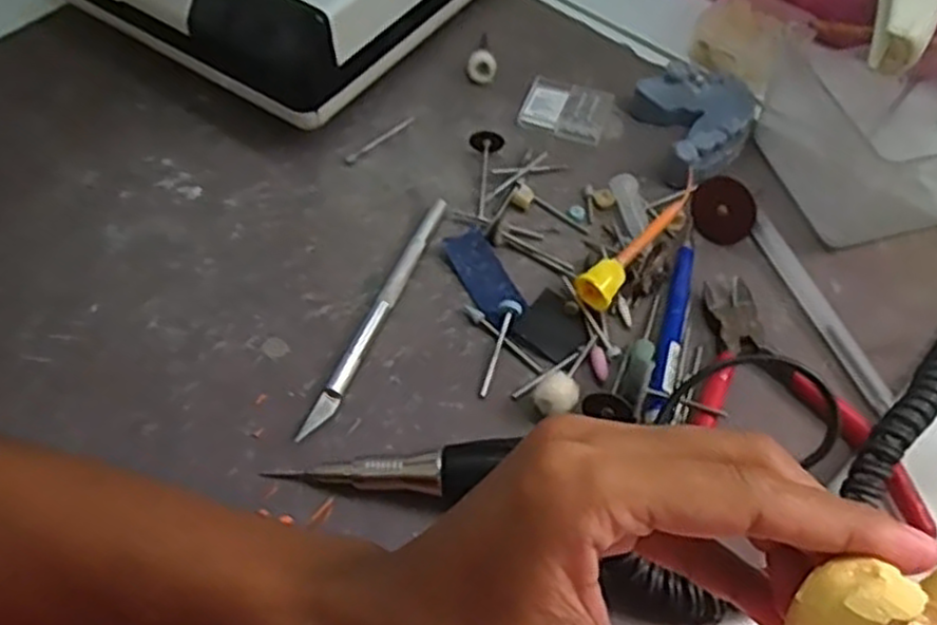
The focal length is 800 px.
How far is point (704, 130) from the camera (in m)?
0.396
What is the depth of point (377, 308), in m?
0.353
